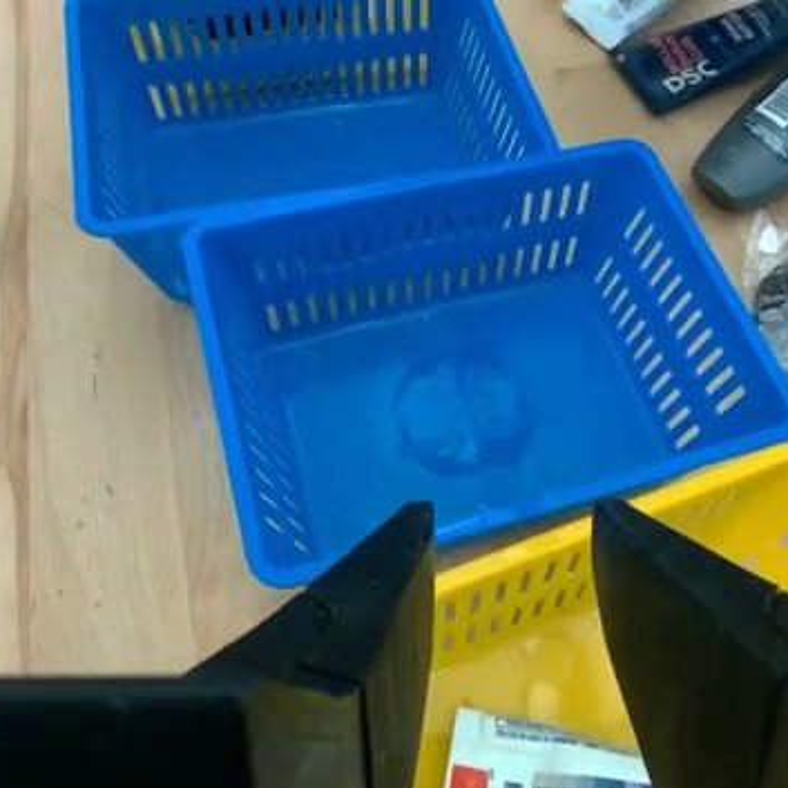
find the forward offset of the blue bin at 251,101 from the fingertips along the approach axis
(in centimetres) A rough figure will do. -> It's 23 cm.
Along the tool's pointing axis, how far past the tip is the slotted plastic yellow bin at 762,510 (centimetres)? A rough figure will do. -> The slotted plastic yellow bin at 762,510 is 8 cm ahead.
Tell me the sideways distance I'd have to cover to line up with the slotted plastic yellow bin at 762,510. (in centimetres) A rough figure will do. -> Maybe 8 cm right.
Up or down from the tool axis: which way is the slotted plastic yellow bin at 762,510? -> For pointing at the slotted plastic yellow bin at 762,510, the required vertical shift in the gripper's own frame is down.
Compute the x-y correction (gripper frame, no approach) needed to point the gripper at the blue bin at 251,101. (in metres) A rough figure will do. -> The in-plane displacement from the gripper axis to the blue bin at 251,101 amounts to 0.09 m left and 0.07 m up.
